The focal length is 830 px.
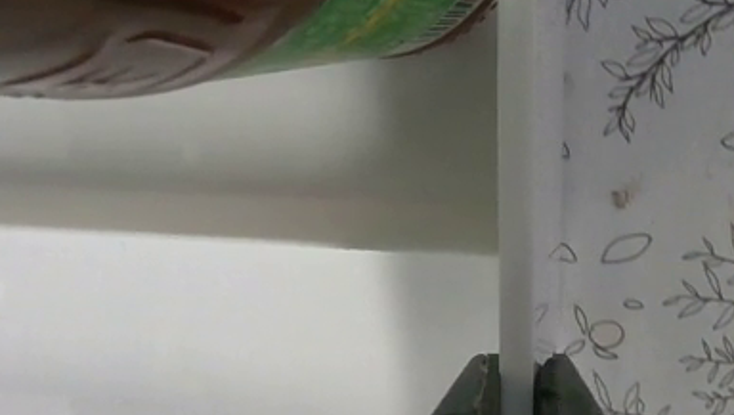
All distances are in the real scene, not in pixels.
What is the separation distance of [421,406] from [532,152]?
6.4cm

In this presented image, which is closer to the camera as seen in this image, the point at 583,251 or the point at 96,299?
the point at 583,251

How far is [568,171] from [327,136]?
4.9cm

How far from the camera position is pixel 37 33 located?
0.070 metres

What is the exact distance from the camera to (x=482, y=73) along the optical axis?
15.9 centimetres

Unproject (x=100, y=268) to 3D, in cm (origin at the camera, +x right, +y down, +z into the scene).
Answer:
(-5.8, 1.4, 19.8)

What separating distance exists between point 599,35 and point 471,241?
47 mm

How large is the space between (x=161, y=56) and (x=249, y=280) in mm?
107

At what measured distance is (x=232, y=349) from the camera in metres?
0.192

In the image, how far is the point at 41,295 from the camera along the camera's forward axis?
20.6cm

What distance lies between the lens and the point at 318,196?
0.177m

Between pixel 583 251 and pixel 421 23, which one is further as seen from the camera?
pixel 583 251

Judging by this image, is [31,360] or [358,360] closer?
[358,360]

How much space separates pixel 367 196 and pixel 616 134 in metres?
0.052

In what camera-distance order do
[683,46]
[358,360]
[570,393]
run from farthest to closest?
[358,360] → [683,46] → [570,393]

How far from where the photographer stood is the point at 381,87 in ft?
0.548

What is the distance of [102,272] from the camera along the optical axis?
0.198 meters

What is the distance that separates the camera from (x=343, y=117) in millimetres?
171

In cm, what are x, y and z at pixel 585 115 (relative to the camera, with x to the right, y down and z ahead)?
(4.2, -1.8, 15.5)

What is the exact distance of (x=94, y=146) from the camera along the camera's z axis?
0.629 ft

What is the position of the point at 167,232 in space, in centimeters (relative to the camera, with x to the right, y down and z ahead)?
(-4.2, 0.6, 18.9)

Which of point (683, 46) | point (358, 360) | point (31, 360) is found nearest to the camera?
point (683, 46)
